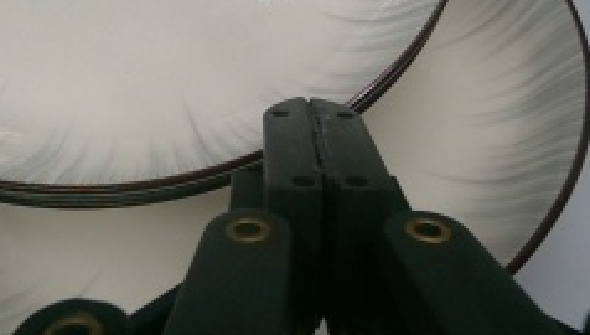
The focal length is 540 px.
Prompt: Estimate the distance between the camera and the spot at (370,207).
Response: ~76 mm

Prompt: If you measured straight from the spot at (278,110) to the spot at (246,276) with a ruler, what would you get?
Response: ~46 mm

Prompt: Is the spot at (1,78) nearer than 350 mm to the camera or not?
Response: Yep

